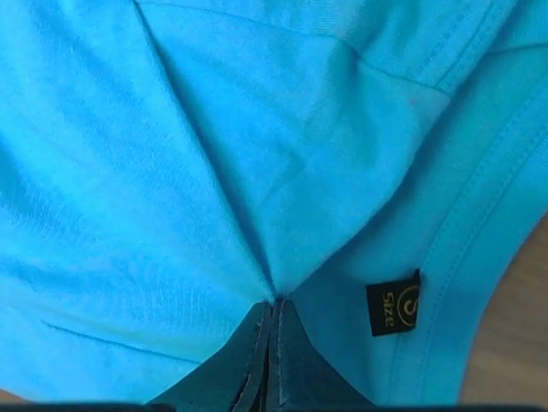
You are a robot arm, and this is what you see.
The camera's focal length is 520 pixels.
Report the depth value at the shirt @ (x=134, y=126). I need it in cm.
approx. 16.7 cm
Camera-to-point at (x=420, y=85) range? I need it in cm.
approx. 13.8 cm
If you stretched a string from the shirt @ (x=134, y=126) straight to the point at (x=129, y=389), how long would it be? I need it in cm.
approx. 10.1 cm
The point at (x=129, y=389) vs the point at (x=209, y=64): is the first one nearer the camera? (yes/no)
no
